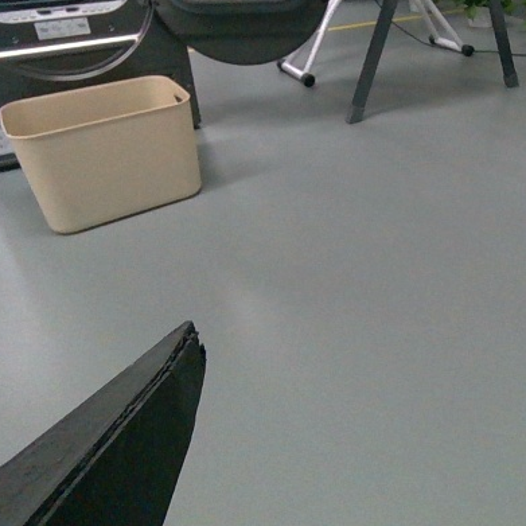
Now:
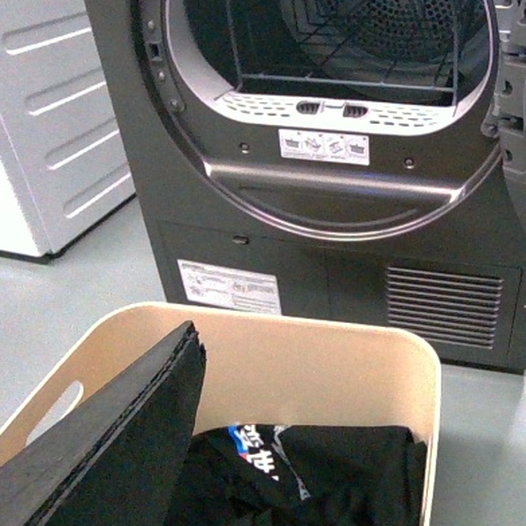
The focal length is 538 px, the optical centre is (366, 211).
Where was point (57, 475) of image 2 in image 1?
on the gripper
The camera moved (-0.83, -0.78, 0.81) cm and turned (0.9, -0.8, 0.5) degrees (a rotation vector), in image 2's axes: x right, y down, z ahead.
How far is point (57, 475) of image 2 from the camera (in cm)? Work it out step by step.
Same point in image 1: it moves with the camera, so can't triangulate
Estimated depth ≈ 6.3 cm
